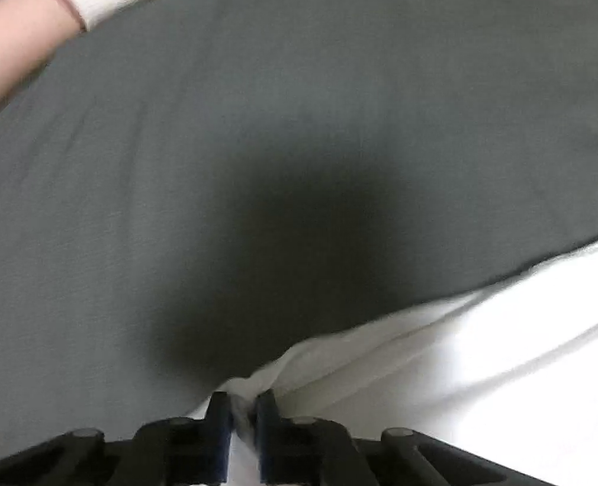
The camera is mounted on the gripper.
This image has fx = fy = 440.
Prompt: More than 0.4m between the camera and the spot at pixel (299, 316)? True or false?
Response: False.

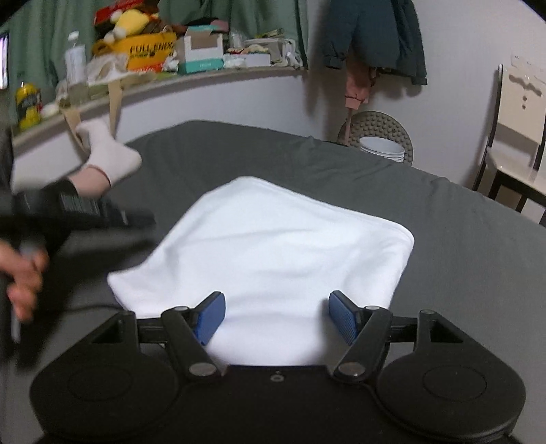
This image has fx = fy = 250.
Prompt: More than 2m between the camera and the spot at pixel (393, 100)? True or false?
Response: False.

